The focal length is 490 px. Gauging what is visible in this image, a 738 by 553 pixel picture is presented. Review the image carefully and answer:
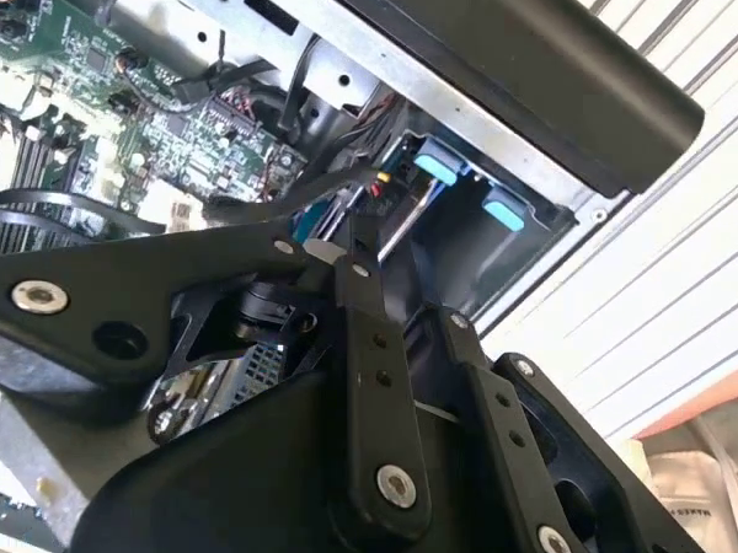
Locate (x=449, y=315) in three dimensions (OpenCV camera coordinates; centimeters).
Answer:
(2.0, 1.0, 12.2)

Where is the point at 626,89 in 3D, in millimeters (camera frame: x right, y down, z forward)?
(78, -56, 145)

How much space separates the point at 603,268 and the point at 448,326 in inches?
11.65

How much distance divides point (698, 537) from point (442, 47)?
644 mm

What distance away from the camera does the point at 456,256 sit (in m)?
0.256

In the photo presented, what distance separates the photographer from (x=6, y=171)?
0.340 metres

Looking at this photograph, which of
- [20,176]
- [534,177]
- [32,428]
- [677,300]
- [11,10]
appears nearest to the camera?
[32,428]

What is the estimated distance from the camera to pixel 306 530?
0.061 metres

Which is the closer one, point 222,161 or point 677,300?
point 222,161

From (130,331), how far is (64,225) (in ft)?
0.528

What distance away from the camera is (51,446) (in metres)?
0.061

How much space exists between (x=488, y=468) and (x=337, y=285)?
0.164 feet

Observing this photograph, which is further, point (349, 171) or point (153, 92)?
point (153, 92)

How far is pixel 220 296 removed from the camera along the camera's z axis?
0.093 metres

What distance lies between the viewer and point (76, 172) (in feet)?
1.109

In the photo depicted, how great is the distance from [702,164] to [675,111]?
211 millimetres

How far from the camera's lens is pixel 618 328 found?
396mm

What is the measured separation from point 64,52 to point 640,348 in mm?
473

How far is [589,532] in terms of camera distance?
0.088 meters

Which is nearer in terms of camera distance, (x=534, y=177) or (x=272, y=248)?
(x=272, y=248)

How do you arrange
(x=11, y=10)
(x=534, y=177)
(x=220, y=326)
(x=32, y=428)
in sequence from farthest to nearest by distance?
(x=11, y=10)
(x=534, y=177)
(x=220, y=326)
(x=32, y=428)

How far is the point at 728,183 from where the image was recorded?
32.3 cm

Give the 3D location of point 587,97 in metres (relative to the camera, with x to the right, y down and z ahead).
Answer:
(0.066, -0.054, 0.146)
